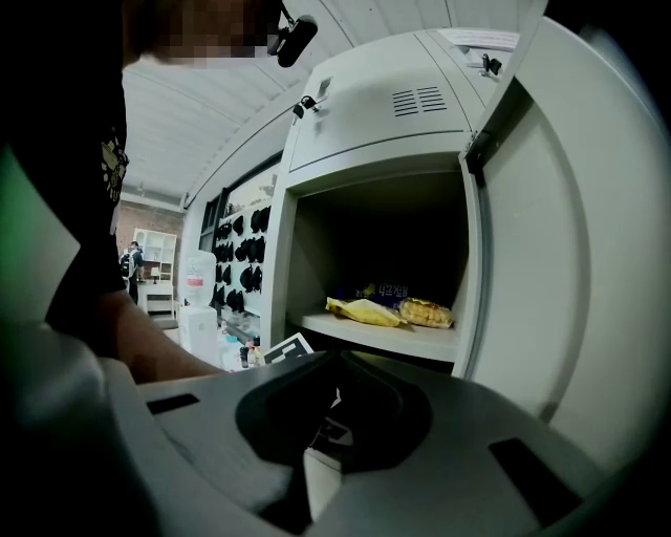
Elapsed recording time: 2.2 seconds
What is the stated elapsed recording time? 2.2 seconds
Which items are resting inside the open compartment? Packages, including yellow ones
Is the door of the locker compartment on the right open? Yes, it is open.
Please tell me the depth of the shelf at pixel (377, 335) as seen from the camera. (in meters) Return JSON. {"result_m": 0.20}
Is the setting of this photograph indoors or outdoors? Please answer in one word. Indoors
